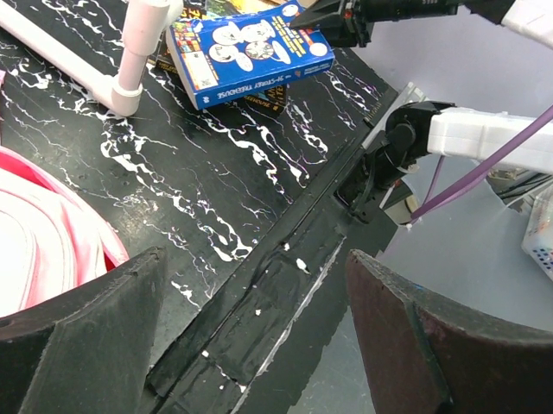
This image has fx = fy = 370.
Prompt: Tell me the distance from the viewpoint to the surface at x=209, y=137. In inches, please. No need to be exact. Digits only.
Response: 20

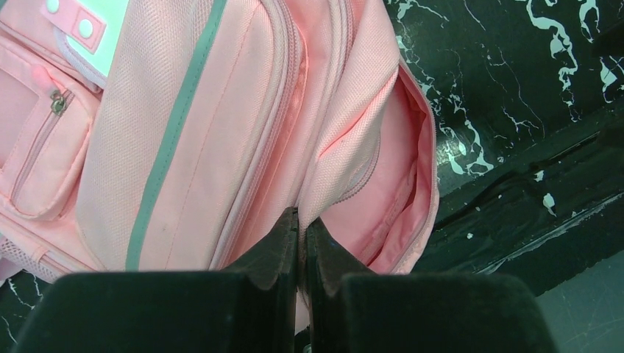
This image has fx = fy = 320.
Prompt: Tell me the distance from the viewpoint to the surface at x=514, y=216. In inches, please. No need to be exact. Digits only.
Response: 13

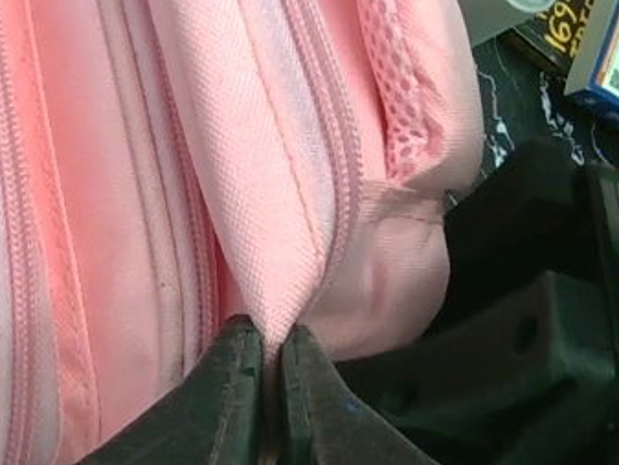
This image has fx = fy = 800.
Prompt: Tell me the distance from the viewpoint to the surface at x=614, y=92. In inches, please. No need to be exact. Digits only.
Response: 20

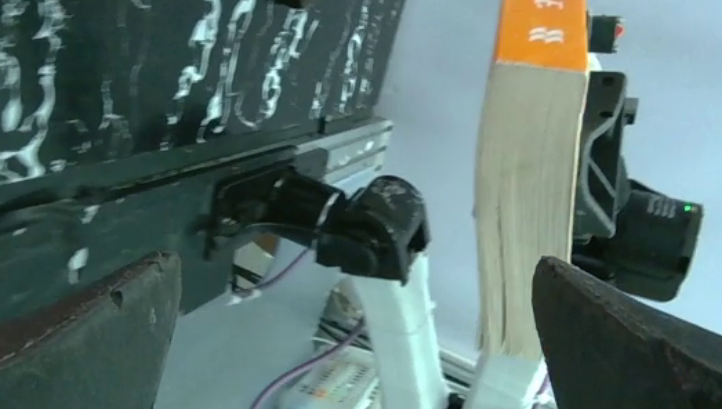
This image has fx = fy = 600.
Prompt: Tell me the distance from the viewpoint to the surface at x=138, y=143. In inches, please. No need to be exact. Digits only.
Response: 14

